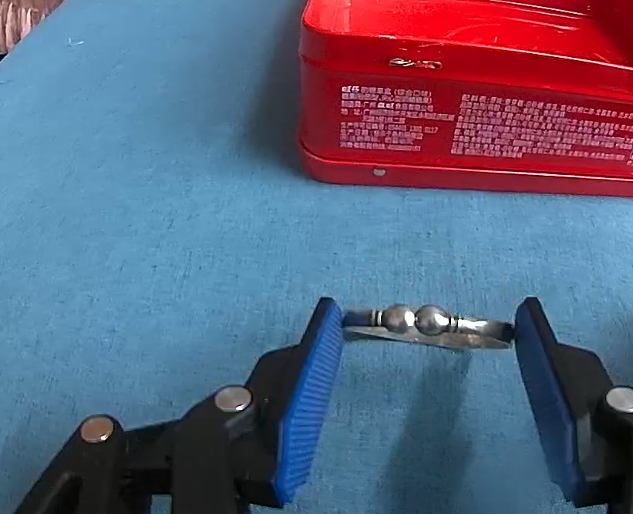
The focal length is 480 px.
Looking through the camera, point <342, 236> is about 18.0 cm away.
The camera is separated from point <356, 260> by 17.3 cm.
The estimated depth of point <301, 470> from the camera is 7.8 cm.
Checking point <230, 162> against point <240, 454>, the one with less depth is point <240, 454>.
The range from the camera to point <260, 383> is 8.9 cm.
